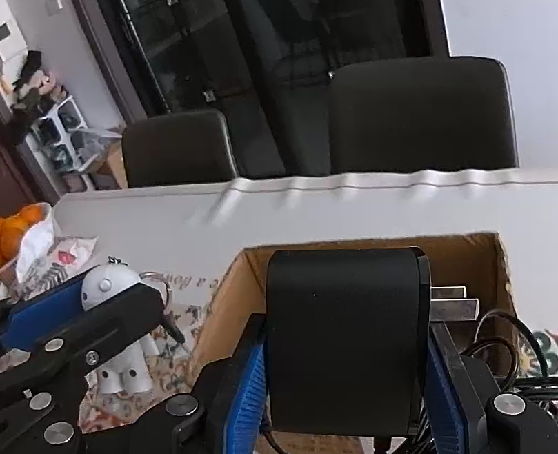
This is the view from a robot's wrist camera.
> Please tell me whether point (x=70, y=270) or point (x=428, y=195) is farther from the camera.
point (x=70, y=270)
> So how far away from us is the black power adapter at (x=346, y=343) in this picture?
approximately 4.2 in
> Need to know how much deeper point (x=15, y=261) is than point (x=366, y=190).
approximately 4.0 in
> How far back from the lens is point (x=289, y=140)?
approximately 75.5 in
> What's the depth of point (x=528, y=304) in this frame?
approximately 16.0 in
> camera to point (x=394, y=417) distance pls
approximately 4.2 in
